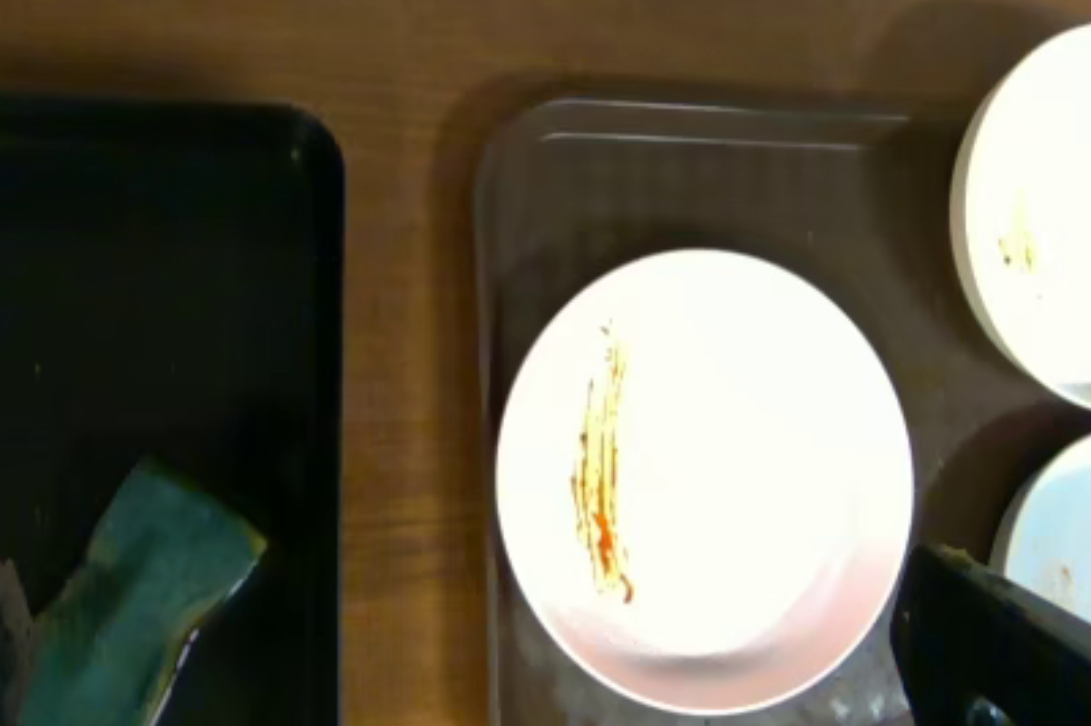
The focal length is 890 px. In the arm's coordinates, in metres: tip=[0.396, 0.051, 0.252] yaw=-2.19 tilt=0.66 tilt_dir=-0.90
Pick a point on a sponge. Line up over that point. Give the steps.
Sponge: pixel (172, 556)
Going straight down, the gripper lands at: (324, 485)
Gap right in the image ≈ -0.052 m
Gap up in the image ≈ -0.024 m
Image right, in the arm's axes = (cos(yaw), sin(yaw)) = (cos(-2.19), sin(-2.19)) = (-0.580, -0.814)
Image up, in the arm's axes = (-sin(yaw), cos(yaw)) = (0.814, -0.580)
Move = gap right × image right + gap up × image up = -0.052 × (-0.580, -0.814) + (-0.024) × (0.814, -0.580) = (0.011, 0.056) m
New position = tip + move = (0.396, 0.051) + (0.011, 0.056) = (0.407, 0.107) m
Length of the move = √(0.011² + 0.056²) = 0.057 m
Lined up already (within 0.02 m)? 0.057 ≥ 0.02, so no
